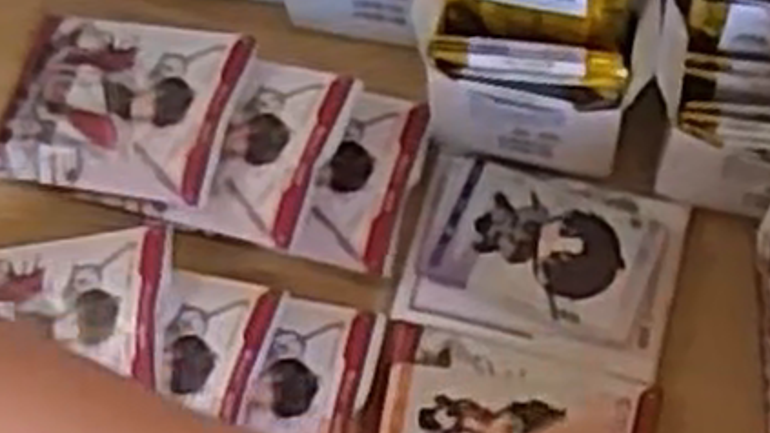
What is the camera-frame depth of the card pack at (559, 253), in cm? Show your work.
Edges: (414, 228), (672, 298)
Physical size across the line of sight ≈ 10.2 cm
Size in the image = √((672 − 414)² + (298 − 228)²) = 267 px
Focal length ≈ 1430 px
Depth = focal length × physical size / size in the image = 1430 × 10.2 / 267 = 54.6 cm
